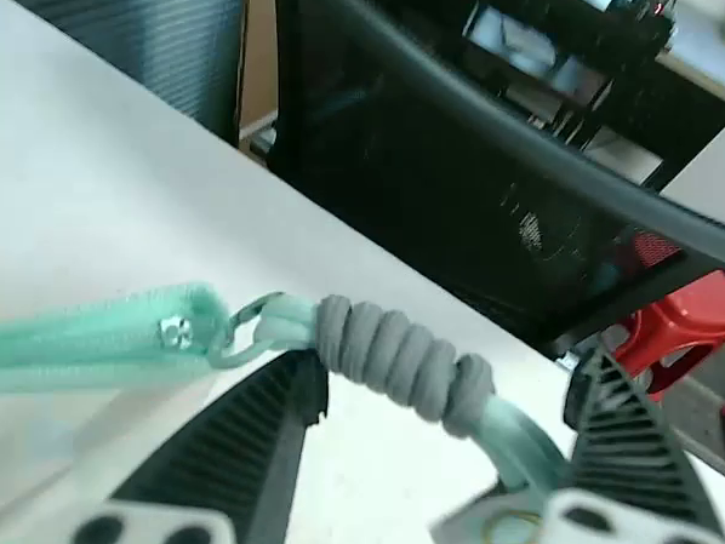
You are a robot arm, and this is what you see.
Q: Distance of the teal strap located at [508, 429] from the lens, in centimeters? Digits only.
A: 10.7
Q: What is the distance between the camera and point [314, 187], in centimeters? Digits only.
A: 64.9
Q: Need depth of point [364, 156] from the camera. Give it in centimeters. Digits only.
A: 57.1
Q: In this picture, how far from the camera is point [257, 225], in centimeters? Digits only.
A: 49.1
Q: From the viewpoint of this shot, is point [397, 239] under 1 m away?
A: Yes.
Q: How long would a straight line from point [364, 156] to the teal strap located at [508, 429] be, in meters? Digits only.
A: 0.489
